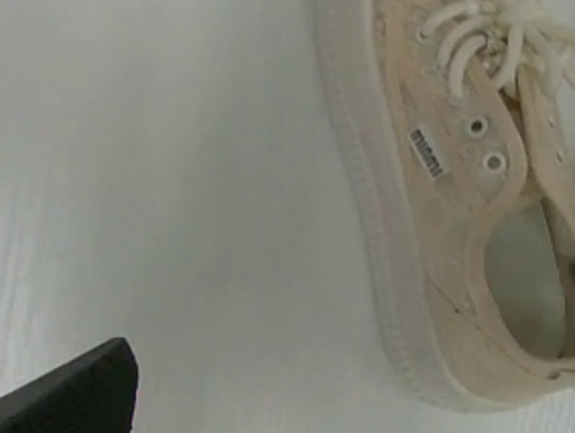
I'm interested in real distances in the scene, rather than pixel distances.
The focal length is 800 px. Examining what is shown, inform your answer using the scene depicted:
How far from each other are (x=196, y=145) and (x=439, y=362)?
13.7 cm

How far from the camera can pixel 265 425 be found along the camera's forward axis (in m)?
0.35

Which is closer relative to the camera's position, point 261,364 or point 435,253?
point 435,253

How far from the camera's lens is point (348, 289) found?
0.36m

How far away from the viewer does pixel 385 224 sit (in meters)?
0.34

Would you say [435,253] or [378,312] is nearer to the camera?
[435,253]

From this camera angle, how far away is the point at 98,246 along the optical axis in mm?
334

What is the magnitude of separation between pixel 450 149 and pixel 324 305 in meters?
0.10

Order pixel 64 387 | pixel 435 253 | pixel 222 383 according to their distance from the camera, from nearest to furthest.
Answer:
pixel 64 387 → pixel 435 253 → pixel 222 383

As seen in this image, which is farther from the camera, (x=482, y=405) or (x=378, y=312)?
(x=378, y=312)

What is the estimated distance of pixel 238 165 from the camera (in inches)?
13.78

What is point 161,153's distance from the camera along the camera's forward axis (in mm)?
342

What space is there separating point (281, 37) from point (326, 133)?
46 mm

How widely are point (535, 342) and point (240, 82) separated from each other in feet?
0.55

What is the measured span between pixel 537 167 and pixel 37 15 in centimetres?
20.8

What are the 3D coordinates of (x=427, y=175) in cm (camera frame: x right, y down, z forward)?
(5.5, -1.6, 30.7)

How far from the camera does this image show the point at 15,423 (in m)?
0.10

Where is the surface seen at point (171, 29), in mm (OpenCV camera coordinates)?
(-48, -79, 346)

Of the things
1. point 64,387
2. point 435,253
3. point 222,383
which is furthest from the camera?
point 222,383

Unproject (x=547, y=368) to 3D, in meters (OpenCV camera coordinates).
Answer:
(0.099, 0.058, 0.290)

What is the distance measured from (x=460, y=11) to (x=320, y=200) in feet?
0.34

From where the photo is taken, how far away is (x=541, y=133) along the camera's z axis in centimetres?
30.3

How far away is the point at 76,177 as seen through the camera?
33.3 centimetres
